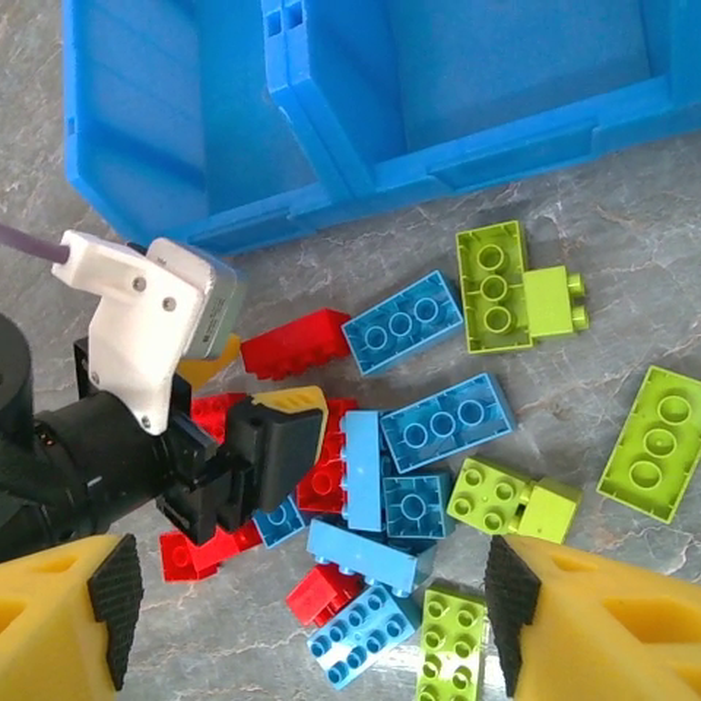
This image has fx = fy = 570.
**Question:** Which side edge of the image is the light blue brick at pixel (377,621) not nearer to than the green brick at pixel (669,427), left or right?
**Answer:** Right

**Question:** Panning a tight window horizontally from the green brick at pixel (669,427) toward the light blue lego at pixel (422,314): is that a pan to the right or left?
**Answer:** Left

